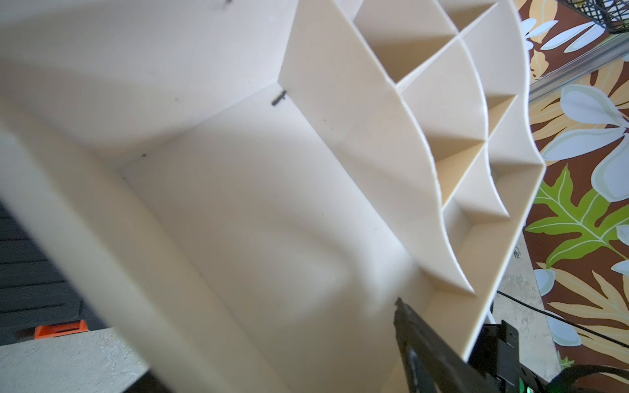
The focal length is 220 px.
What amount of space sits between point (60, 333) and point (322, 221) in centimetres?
25.2

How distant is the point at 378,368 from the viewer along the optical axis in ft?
0.34

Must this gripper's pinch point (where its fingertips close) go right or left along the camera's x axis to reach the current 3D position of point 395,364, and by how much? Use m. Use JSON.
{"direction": "right", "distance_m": 0.040}

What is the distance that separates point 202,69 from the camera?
3.01 inches

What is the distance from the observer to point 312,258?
0.328 ft

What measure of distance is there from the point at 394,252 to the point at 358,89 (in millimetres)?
79

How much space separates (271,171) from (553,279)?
2.606 feet

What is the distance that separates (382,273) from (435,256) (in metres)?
0.03

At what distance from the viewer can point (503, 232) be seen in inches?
5.02

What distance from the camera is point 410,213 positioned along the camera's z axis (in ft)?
0.33

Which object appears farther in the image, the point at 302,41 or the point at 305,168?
the point at 305,168

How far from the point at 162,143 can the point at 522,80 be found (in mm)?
190

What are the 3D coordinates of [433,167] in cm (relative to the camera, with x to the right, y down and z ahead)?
(4.5, -0.9, 8.1)

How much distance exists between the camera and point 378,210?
0.379 ft

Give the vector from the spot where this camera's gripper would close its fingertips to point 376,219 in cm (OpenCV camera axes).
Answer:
(3.4, -3.7, 2.1)

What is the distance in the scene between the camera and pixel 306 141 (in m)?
0.11

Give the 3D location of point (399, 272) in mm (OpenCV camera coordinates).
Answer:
(46, 39, 116)

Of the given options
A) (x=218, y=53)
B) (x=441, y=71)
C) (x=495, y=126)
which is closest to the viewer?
(x=218, y=53)

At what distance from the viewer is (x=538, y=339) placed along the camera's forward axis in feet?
1.56

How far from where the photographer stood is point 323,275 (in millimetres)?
100

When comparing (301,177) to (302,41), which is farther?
(301,177)

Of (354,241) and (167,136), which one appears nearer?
(167,136)

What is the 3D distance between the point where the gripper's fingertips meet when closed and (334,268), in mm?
22

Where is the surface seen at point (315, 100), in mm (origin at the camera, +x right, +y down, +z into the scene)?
(1, -40, 100)

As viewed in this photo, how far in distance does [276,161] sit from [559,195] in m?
0.76

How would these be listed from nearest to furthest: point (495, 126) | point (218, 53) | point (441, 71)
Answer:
point (218, 53) < point (441, 71) < point (495, 126)

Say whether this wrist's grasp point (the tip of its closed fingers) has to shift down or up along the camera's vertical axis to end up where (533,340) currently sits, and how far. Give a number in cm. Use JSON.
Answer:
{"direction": "down", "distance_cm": 24.6}
